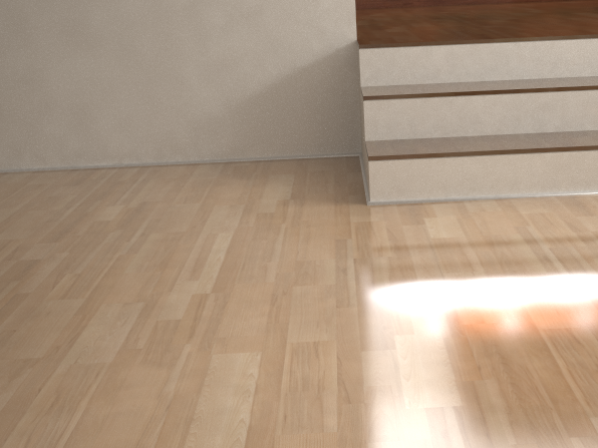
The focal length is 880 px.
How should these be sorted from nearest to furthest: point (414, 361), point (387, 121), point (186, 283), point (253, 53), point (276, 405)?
point (276, 405), point (414, 361), point (186, 283), point (387, 121), point (253, 53)

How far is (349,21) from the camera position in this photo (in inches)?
129

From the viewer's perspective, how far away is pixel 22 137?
11.3 ft

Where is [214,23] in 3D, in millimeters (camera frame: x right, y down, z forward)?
(-326, -762, 3306)

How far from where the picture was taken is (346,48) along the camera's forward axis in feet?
10.9

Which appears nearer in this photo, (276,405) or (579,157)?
(276,405)

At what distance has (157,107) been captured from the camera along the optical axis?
3404 mm

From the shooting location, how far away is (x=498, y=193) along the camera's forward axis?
8.81 feet

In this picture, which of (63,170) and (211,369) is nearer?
(211,369)

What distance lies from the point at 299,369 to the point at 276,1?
1963mm

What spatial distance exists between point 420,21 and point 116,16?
65.4 inches

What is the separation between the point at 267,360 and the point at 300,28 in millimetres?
1885

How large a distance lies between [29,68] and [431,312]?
2146 millimetres

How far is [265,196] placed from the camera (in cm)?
288

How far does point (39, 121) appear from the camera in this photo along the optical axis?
3436 mm

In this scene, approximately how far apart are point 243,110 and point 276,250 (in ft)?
3.90

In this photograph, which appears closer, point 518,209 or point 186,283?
point 186,283

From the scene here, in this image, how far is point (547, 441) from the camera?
4.44ft

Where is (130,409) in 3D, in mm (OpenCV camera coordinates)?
(-276, 300, 1551)

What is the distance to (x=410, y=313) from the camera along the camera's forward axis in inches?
73.4

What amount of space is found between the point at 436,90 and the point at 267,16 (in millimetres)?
783

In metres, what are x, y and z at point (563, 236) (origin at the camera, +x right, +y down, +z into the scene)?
(0.69, 0.03, 2.29)

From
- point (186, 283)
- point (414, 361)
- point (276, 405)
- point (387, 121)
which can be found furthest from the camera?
point (387, 121)
